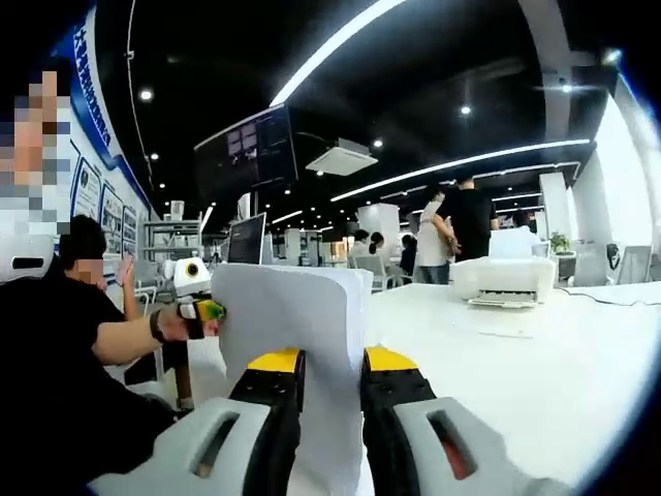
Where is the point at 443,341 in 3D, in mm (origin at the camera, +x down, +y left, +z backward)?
(202, -252, -412)

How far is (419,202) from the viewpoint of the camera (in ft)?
18.856

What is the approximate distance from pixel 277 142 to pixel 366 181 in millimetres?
4479

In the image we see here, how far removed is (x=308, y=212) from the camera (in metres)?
5.550

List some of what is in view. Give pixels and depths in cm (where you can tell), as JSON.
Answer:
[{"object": "papers", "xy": [289, 310]}, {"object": "table", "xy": [537, 362]}, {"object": "printer", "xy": [506, 281], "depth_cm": 58.9}, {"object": "thin cable", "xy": [609, 300]}]

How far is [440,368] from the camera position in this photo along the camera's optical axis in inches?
12.08

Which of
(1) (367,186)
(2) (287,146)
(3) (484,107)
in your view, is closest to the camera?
(2) (287,146)

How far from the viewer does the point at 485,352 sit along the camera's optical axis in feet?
1.026

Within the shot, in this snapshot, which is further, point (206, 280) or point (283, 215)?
point (283, 215)

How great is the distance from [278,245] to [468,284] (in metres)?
4.999

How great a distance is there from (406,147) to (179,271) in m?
4.012

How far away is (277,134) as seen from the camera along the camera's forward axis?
775 mm

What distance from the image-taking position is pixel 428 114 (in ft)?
8.063

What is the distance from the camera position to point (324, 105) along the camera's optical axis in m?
2.419

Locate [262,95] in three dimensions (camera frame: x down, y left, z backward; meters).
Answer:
(-1.908, 0.837, -2.069)

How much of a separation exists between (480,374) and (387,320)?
372 millimetres

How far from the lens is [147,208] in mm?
3614

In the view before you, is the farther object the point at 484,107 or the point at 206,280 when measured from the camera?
the point at 484,107
